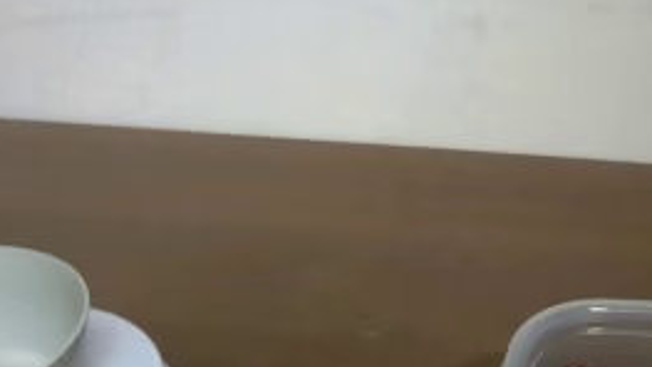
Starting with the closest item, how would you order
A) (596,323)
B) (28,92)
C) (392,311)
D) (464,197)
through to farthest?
(596,323) < (392,311) < (464,197) < (28,92)

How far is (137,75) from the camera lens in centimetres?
68.7

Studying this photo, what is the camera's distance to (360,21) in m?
0.612

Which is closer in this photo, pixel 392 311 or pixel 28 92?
pixel 392 311

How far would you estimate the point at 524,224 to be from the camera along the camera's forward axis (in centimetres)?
51.6

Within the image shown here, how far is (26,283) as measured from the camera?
344mm

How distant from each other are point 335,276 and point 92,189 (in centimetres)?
21.3

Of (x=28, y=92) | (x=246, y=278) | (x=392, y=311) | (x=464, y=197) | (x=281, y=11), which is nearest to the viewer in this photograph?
(x=392, y=311)

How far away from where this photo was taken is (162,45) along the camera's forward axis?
0.670 metres

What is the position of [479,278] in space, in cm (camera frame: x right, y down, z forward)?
(8.9, 5.5, 46.0)

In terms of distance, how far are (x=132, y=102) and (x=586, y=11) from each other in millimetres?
368

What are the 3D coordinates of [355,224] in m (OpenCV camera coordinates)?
(0.021, 0.027, 0.532)

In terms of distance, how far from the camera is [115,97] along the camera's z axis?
70.2 cm

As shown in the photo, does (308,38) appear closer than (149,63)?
Yes

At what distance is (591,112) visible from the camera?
0.585m

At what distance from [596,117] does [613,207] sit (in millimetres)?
86

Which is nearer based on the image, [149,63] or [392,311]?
[392,311]

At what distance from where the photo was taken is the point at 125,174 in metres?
0.623

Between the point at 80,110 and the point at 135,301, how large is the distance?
29.3 cm

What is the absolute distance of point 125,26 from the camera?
672 millimetres

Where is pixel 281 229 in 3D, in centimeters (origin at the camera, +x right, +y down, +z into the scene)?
(-2.6, 3.0, 53.2)

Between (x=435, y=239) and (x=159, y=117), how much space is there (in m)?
0.290

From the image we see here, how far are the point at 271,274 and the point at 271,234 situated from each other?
0.160 ft
